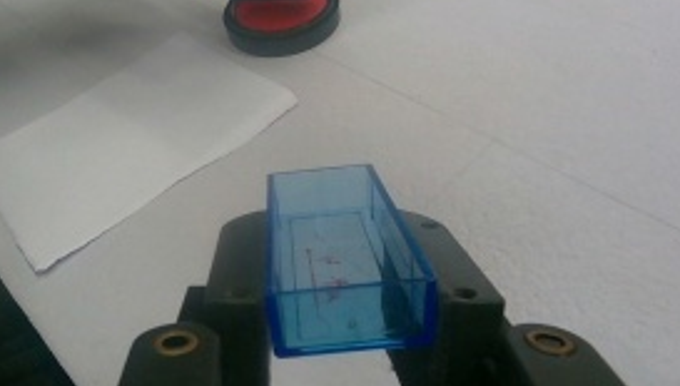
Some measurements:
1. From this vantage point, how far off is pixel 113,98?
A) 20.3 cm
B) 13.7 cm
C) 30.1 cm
C
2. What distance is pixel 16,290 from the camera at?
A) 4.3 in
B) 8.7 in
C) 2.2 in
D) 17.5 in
B
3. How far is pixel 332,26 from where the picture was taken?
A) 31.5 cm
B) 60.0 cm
A
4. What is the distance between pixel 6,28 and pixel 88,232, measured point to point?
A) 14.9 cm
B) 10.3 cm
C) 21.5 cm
C
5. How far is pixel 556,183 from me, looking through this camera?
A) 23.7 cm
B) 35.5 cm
A
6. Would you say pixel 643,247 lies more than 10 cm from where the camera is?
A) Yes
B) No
A
